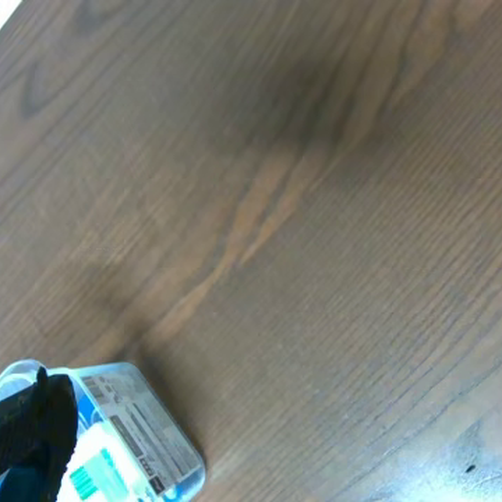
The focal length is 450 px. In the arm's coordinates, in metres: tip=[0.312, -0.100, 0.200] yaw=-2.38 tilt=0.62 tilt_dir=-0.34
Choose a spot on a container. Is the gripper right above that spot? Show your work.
Container: at (137, 460)
Spot straight below the gripper: (399, 340)
Gap right in the image ≈ -0.154 m
Gap up in the image ≈ -0.073 m
Image right, in the arm's axes = (cos(yaw), sin(yaw)) = (cos(-2.38), sin(-2.38)) = (-0.724, -0.690)
Image up, in the arm's axes = (-sin(yaw), cos(yaw)) = (0.690, -0.724)
Move = gap right × image right + gap up × image up = -0.154 × (-0.724, -0.690) + (-0.073) × (0.690, -0.724) = (0.061, 0.159) m
Goal = tip + move = (0.312, -0.100) + (0.061, 0.159) = (0.373, 0.059) m
Distance to move = √(0.061² + 0.159²) = 0.170 m
Lined up (within 0.02 m)? 0.170 ≥ 0.02, so no
